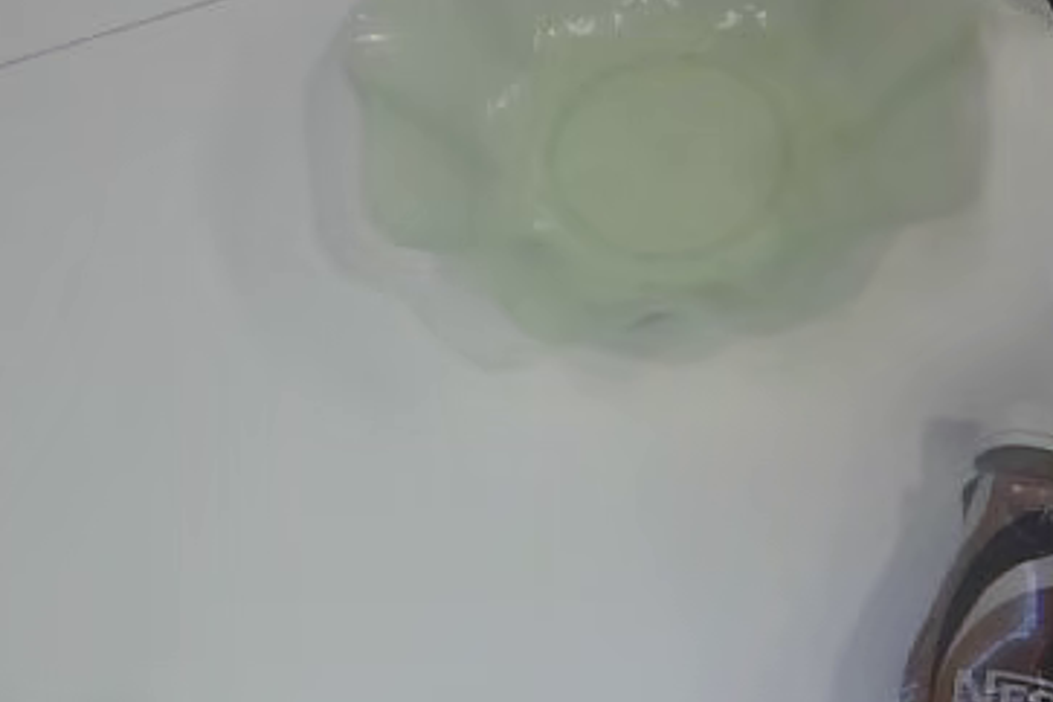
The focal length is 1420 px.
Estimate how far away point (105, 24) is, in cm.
58.4
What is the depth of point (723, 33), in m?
0.555
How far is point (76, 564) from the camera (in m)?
0.497
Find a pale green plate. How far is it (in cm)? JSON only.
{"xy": [662, 62], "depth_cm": 55.5}
